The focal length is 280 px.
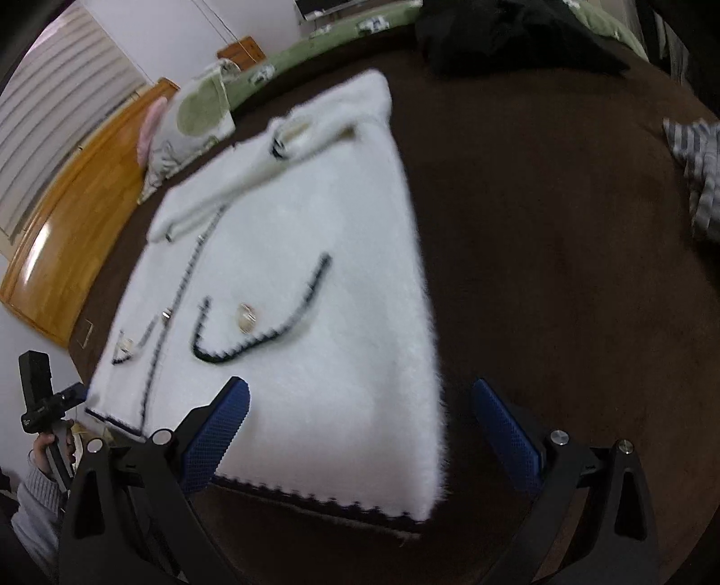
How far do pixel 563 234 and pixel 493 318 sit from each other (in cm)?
7.4

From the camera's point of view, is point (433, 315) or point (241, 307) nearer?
point (433, 315)

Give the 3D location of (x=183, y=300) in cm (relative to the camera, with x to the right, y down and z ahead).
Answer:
(-17.5, 0.0, 23.8)

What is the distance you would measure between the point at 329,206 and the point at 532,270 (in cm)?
15.4

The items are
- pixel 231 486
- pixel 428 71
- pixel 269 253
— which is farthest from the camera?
pixel 428 71

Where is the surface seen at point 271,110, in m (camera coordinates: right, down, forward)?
(-0.244, -0.528, 0.611)

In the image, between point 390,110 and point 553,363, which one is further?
point 390,110

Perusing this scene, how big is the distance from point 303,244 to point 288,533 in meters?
0.188

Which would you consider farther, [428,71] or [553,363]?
[428,71]

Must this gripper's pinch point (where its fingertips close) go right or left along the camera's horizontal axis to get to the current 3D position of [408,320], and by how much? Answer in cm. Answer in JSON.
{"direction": "right", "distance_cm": 2.2}

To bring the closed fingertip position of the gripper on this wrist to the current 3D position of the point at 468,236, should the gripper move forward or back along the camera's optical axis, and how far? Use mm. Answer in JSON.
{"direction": "forward", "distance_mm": 27}

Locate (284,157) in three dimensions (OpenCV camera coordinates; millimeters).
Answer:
(-90, -172, 295)

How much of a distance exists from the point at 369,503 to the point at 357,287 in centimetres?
10.7

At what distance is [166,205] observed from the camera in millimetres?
459

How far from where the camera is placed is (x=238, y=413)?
0.322ft

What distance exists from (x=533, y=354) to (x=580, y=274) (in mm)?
56

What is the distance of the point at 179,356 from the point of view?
195mm

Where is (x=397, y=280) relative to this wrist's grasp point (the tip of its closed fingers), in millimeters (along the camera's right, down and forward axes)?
(18, -46, 9)

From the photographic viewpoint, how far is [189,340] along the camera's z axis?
200 millimetres

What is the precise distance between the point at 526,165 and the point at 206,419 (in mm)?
247

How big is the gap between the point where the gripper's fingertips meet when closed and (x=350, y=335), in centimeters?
2.1

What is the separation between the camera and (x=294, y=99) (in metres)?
0.569

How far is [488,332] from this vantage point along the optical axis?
4.85 inches

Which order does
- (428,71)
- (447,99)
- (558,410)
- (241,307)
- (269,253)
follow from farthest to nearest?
(428,71)
(447,99)
(269,253)
(241,307)
(558,410)

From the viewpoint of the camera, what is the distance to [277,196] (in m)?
0.267

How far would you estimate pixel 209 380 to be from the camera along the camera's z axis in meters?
0.168

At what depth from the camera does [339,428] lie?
0.366 ft
